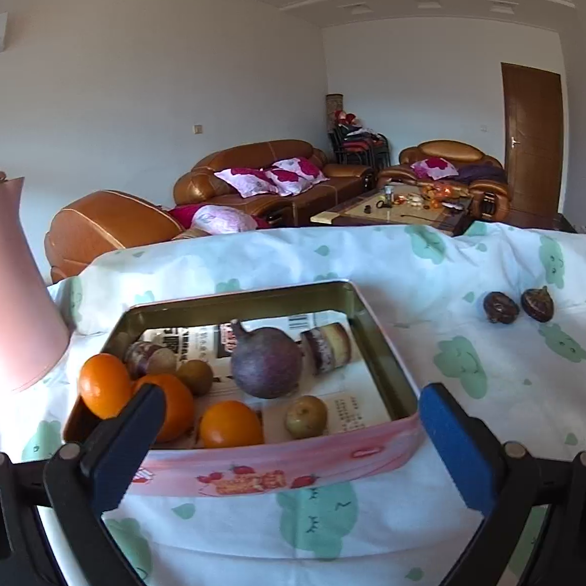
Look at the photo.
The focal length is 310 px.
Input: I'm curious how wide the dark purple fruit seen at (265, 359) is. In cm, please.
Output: 4.5 centimeters
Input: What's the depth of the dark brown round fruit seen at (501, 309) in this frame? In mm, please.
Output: 237 millimeters
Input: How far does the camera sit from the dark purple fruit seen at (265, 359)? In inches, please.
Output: 7.3 inches
